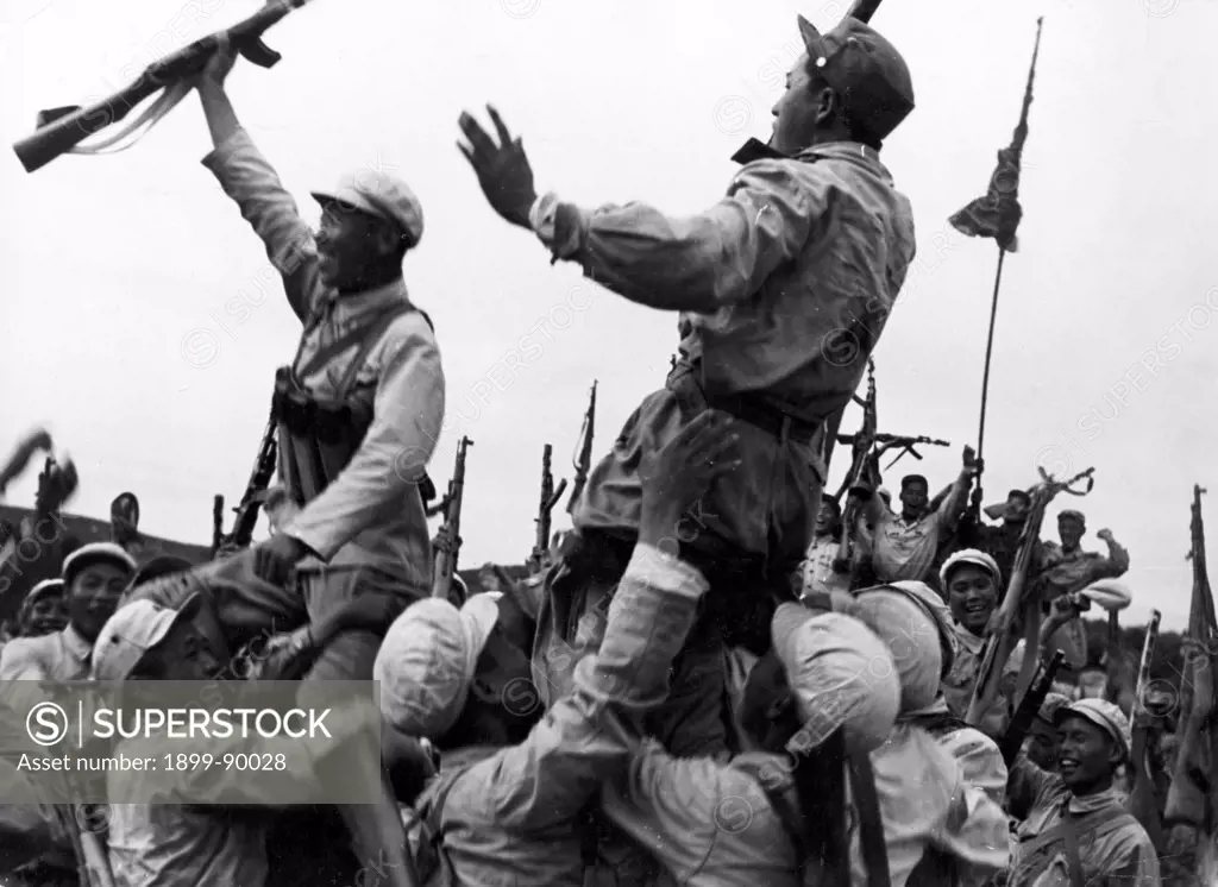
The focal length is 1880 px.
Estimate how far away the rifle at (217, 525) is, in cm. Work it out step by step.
Endpoints: (218, 493), (217, 553)
Real size: about 26.7 cm
Apparent size = sqrt((218 - 217)^2 + (553 - 493)^2) = 60 px
Distance from the camera = focal length * real size / apparent size = 1880 * 26.7 / 60 = 836.6 cm
